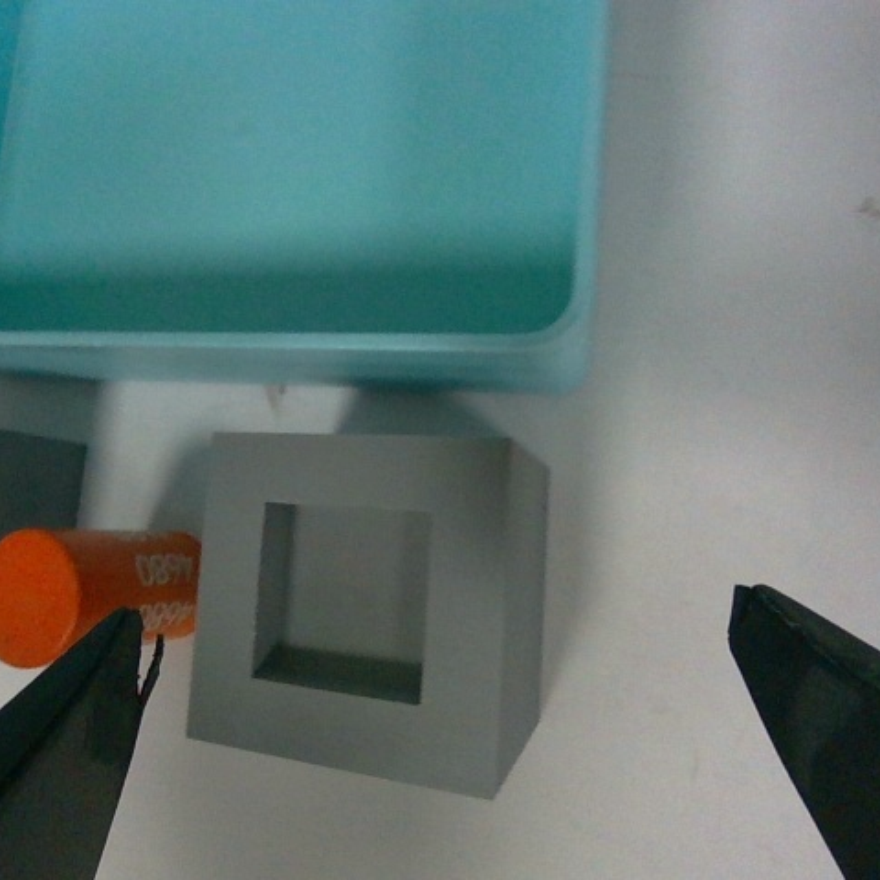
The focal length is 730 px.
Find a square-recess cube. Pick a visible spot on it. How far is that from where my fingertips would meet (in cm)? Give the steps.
Where the fingertips would meet: pixel (406, 612), depth ~ 10.0 cm
Square-recess cube: pixel (367, 717), depth ~ 18.8 cm
Forward = object depth - fingertip depth = 18.8 - 10.0 = 8.8 cm
Right of the fingertips ~ -0.3 cm
Down from the fingertips ~ 4.7 cm
Distance = sqrt(forward**2 + right**2 + down**2) = sqrt(8.8**2 + (-0.3)**2 + 4.7**2) = 10.0 cm
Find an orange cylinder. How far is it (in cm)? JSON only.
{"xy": [76, 591], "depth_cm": 23.4}
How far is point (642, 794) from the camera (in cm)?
23.9
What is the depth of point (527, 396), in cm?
26.8
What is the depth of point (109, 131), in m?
0.358
